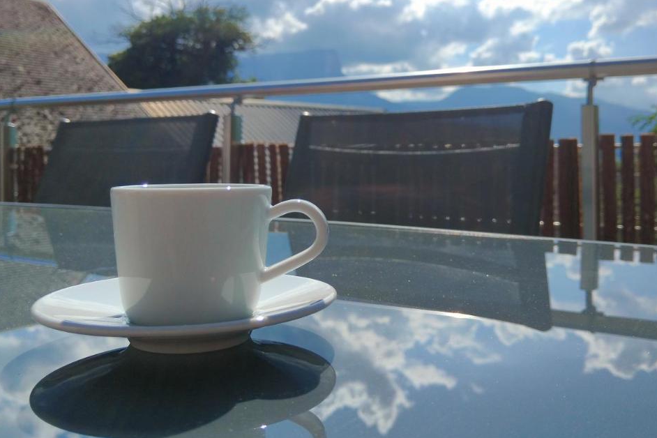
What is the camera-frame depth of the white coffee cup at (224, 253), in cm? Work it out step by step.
Edge pixels: (114, 249), (326, 245)
Real size parallel to the image plane: about 12.9 cm
Size in pixels = sqrt((326 - 114)^2 + (249 - 245)^2) = 212 px
Focal length: about 650 px
Depth = focal length * real size / size in pixels = 650 * 12.9 / 212 = 39.6 cm
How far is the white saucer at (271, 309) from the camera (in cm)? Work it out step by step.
Edge pixels: (30, 311), (331, 304)
Real size parallel to the image plane: about 18.5 cm
Size in pixels = sqrt((331 - 30)^2 + (311 - 304)^2) = 301 px
Depth = focal length * real size / size in pixels = 650 * 18.5 / 301 = 40.0 cm
